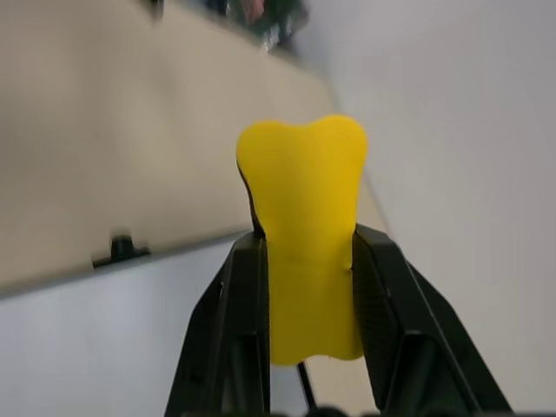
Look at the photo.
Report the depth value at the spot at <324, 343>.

9.4 cm

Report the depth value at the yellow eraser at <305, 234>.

9.1 cm

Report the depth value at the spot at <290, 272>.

9.2 cm

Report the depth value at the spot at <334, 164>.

9.2 cm

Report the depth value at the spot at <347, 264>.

9.2 cm

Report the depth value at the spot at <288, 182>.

9.1 cm

